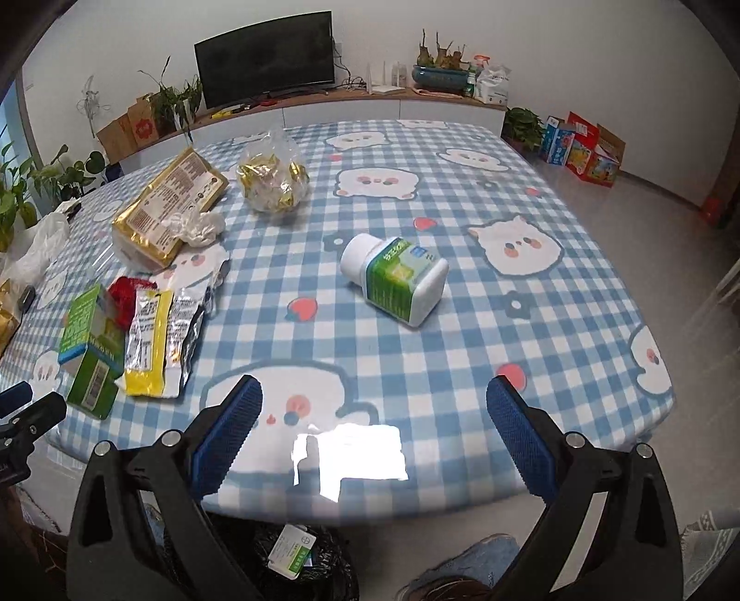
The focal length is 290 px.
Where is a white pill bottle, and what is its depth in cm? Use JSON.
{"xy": [399, 276], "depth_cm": 17.5}
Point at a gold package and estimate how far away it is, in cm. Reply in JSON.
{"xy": [188, 186], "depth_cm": 26.8}
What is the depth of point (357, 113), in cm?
117.1
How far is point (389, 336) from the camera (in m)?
0.196
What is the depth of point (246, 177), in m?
0.244
